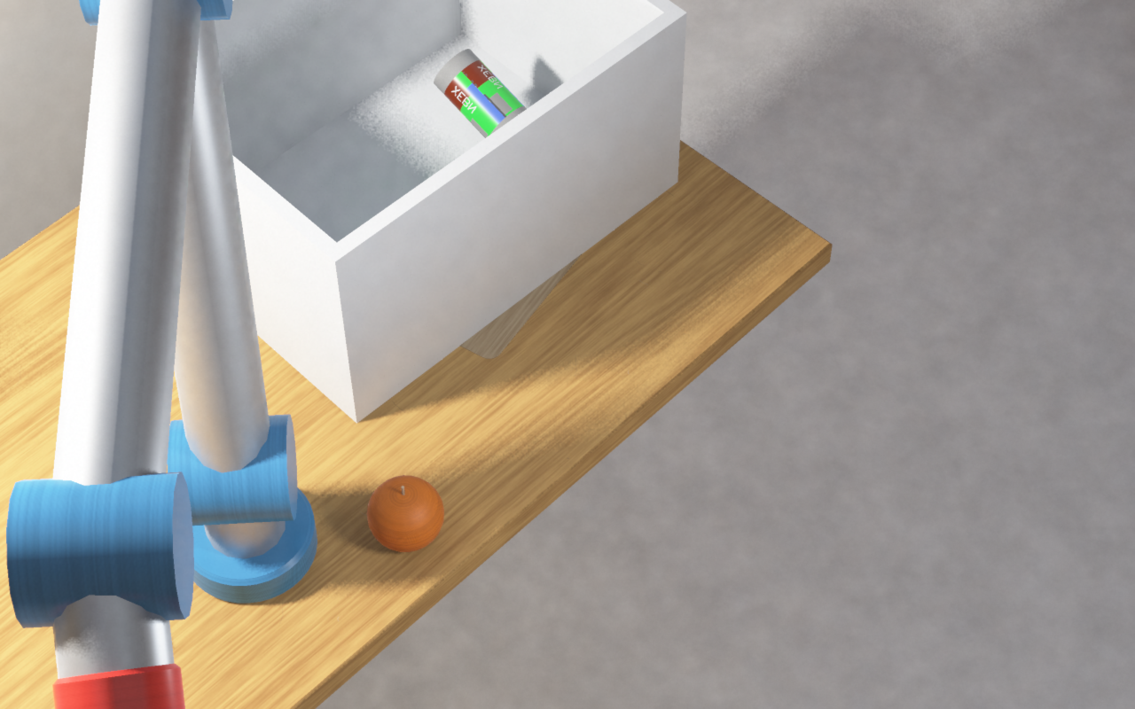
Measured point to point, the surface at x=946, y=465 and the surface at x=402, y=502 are 1.09 m apart.
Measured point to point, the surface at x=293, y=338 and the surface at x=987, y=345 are 1.19 m apart.
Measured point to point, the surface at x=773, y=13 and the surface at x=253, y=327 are 1.69 m apart.
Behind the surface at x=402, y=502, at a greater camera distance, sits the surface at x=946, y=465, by 0.91 m.
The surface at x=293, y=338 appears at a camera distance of 1.93 m.
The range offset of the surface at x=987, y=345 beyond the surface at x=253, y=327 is 1.17 m.
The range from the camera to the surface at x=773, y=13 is 3.20 m.
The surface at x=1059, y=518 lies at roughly 2.68 m from the camera.
